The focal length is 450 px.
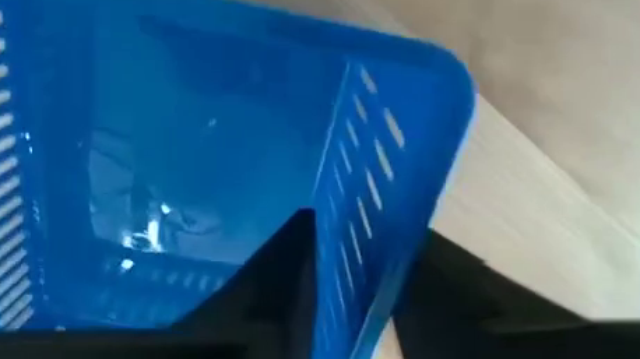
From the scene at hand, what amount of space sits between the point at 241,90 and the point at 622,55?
0.338 feet

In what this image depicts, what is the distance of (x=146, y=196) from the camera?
0.468 ft

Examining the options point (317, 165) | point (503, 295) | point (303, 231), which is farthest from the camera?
point (317, 165)

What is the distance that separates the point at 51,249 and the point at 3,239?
0.02m

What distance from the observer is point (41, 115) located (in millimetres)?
127

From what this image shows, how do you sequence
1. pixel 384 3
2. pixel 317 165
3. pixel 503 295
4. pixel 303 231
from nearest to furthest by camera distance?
pixel 503 295 < pixel 303 231 < pixel 384 3 < pixel 317 165

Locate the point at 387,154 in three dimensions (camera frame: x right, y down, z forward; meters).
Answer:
(0.012, -0.005, 0.083)

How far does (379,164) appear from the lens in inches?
3.41

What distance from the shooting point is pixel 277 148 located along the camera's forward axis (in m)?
0.13

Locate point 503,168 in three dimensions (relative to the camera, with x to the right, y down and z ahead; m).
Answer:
(0.056, -0.004, 0.137)

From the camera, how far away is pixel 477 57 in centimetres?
12.0

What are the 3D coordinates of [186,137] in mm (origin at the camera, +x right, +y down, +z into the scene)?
(-40, -13, 131)

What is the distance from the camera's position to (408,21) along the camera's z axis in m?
0.12

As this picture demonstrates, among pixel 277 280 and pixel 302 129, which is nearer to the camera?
pixel 277 280

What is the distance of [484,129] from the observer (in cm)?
13.1

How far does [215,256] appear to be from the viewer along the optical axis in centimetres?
15.5

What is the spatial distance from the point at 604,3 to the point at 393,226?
0.283ft

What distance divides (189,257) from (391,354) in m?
0.09

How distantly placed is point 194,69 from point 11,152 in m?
0.06

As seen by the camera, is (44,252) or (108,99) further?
(44,252)

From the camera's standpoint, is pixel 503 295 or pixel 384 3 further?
pixel 384 3

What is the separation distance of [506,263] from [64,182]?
0.490 feet

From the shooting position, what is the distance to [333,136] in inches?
4.92
